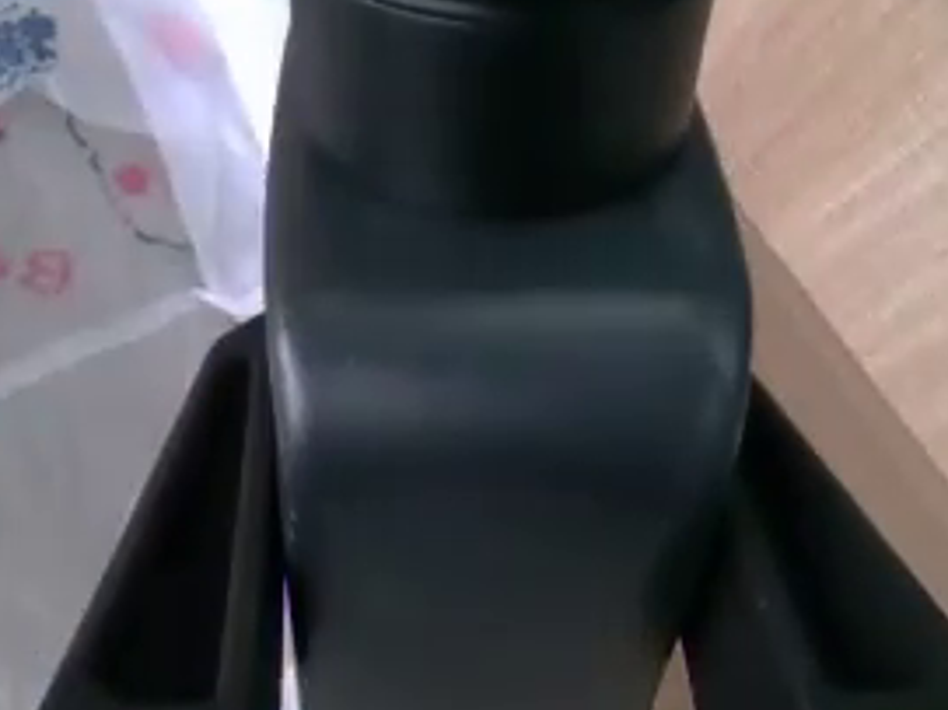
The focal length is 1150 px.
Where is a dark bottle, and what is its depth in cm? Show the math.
Position in the image: (501, 243)
Edges: (271, 341), (746, 341)
Apparent span = 746 − 271 = 475 px
Real span ≈ 3.3 cm
Depth = focal length × real span / apparent span = 1150 × 3.3 / 475 = 8.0 cm
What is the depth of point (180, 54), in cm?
38.2
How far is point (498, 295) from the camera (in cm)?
7.8
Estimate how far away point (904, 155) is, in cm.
41.3
